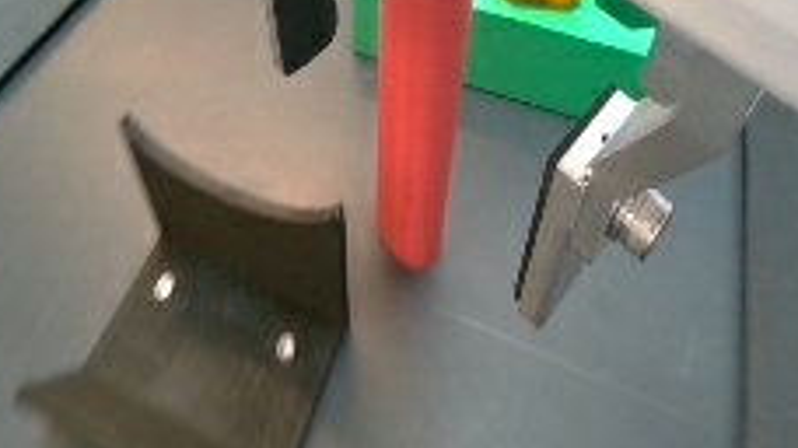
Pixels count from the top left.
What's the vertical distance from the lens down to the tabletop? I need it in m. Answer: The camera is at 0.265 metres.
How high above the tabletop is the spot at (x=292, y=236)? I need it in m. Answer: It's 0.051 metres up.
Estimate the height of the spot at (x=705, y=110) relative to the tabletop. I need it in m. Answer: Its height is 0.204 metres.
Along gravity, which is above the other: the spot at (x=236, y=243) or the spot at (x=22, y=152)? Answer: The spot at (x=236, y=243) is higher.
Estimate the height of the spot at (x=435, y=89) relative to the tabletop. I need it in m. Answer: Its height is 0.102 metres.
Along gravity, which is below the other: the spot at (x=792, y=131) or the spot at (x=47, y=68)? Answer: It's the spot at (x=47, y=68).
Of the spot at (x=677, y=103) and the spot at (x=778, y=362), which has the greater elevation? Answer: It's the spot at (x=677, y=103).
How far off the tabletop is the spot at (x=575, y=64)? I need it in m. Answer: It's 0.034 metres up.
